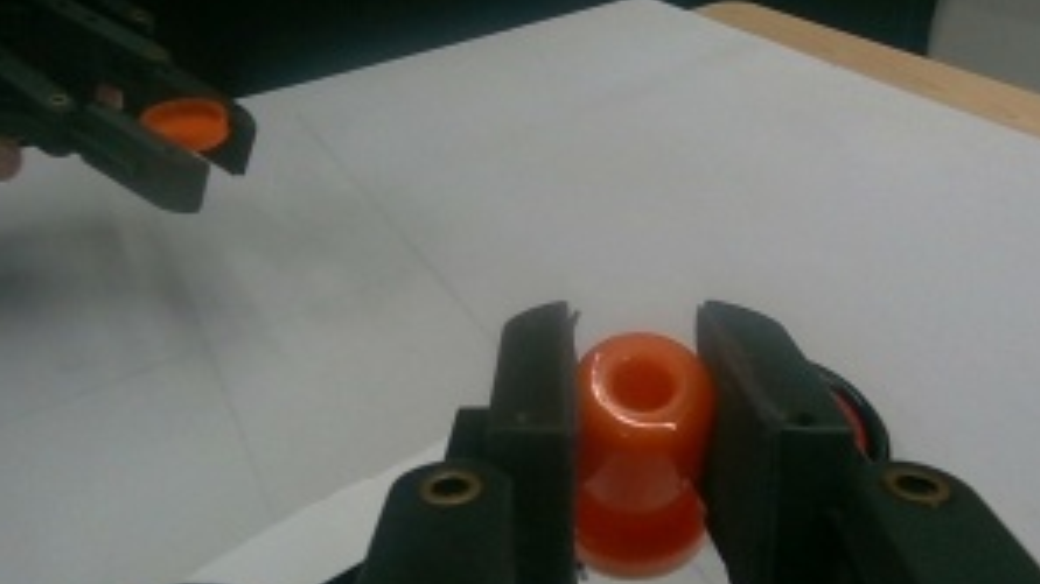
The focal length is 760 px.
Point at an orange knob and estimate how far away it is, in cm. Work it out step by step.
Position in the image: (646, 393)
Edges: (646, 333), (646, 575)
Size in pixels = 575 − 333 = 242 px
Physical size ≈ 3.0 cm
Depth = focal length × physical size / size in pixels = 760 × 3.0 / 242 = 9.4 cm
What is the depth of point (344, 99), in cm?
46.9
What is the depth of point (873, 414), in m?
0.23
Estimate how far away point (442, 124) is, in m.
0.44
